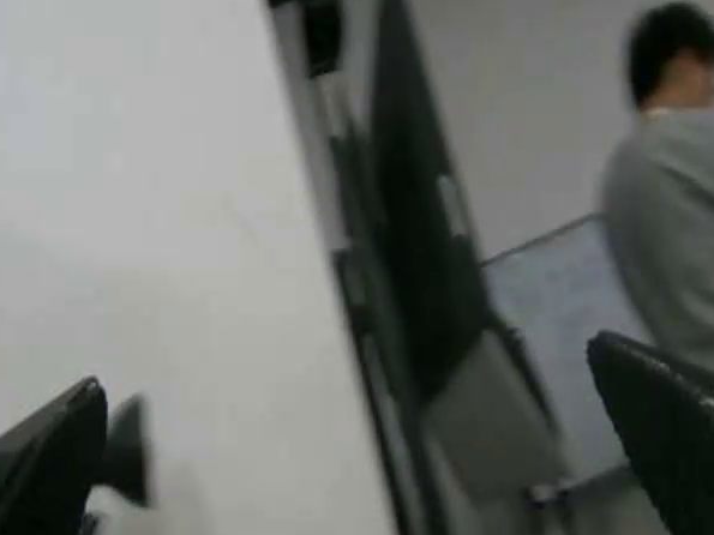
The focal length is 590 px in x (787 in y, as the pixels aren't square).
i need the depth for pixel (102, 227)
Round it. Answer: 1.0m
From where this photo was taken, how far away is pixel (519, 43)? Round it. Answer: 3.5m
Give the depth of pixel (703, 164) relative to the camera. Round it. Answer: 1.4m
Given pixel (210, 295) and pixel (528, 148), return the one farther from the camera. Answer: pixel (528, 148)
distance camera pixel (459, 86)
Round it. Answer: 3.4m
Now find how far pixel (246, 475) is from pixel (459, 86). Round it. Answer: 2.8m
